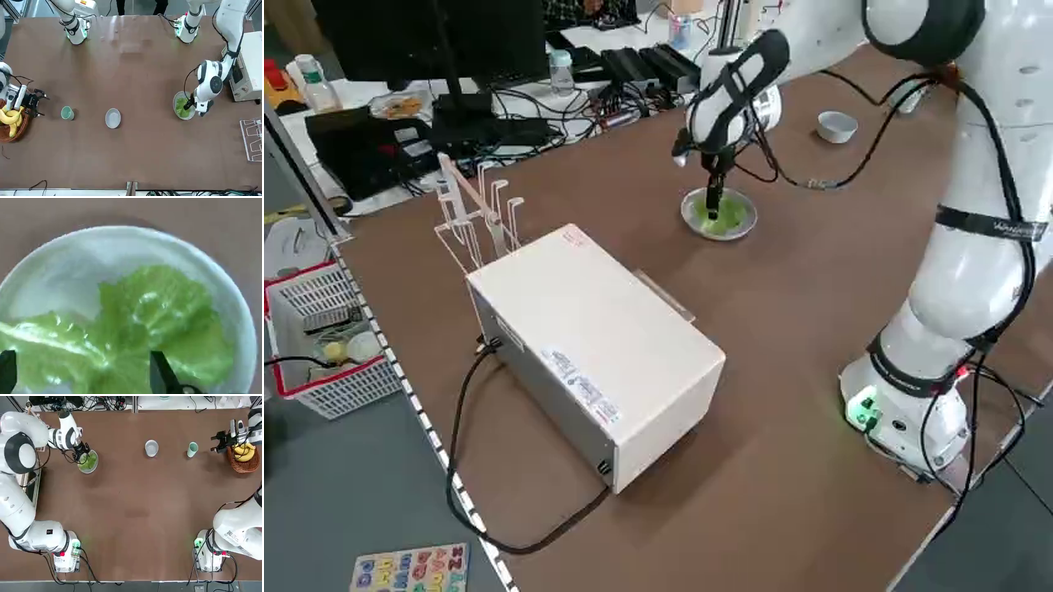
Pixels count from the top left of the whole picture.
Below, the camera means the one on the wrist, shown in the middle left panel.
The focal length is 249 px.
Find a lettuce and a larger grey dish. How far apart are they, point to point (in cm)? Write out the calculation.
Lettuce: pixel (147, 337), depth ~ 16.9 cm
Larger grey dish: pixel (52, 269), depth ~ 17.1 cm
Gap in the image plane ~ 8.0 cm
Depth gap = 17.1 - 16.9 = 0.2 cm
Straight-line distance = sqrt(gap in the image plane**2 + depth gap**2) = sqrt(8.0**2 + 0.2**2) = 8.0 cm
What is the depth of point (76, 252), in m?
0.167
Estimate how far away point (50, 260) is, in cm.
16.7
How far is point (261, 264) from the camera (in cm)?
16.9
